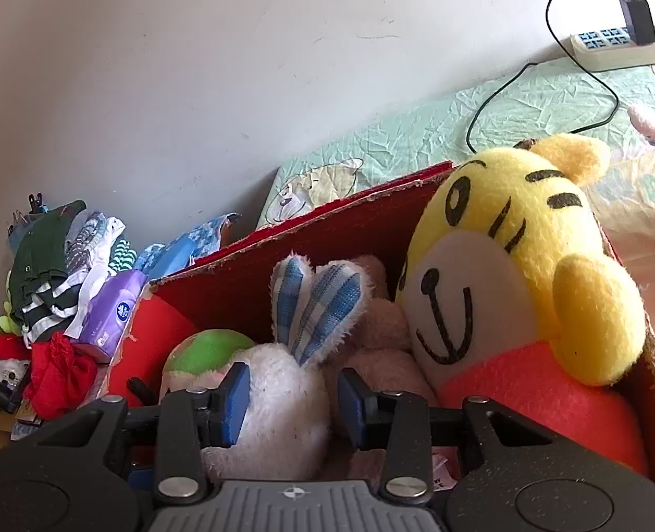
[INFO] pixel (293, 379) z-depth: 0.16 m
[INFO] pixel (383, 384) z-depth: 0.15 m
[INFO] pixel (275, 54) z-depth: 0.53 m
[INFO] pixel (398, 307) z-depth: 0.17 m
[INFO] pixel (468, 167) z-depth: 0.15 m
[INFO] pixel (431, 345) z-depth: 0.15 m
